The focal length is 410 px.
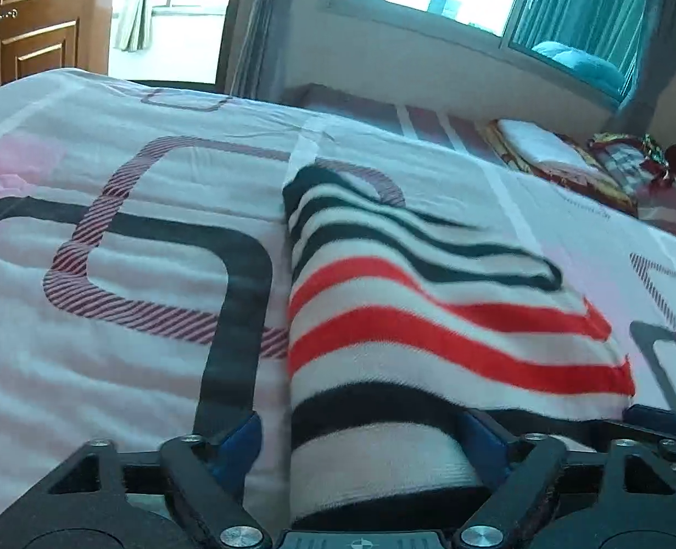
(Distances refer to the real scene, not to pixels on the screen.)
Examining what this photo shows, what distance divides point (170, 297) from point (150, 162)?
0.149 m

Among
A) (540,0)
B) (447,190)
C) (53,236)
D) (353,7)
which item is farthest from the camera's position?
(540,0)

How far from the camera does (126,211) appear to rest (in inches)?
9.06

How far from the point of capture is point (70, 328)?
0.156m

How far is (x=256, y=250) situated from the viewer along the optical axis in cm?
22.8

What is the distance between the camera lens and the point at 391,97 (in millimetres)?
1767

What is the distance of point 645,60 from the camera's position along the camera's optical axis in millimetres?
1461

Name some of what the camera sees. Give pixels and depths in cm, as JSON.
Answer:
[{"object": "bed", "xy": [60, 379], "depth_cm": 13.5}]

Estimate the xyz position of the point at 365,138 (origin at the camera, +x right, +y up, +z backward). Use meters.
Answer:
(0.027, 0.143, -0.412)

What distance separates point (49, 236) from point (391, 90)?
180.5 centimetres

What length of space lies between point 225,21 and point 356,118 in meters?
0.803

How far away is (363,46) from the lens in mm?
1629

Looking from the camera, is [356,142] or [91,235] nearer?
[91,235]

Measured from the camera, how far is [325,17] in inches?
60.84

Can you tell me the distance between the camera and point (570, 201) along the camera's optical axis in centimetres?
44.7

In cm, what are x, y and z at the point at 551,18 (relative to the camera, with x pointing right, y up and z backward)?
(167.0, 216.4, -253.5)

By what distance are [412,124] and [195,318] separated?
1563 mm

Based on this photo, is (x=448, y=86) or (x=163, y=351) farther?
(x=448, y=86)
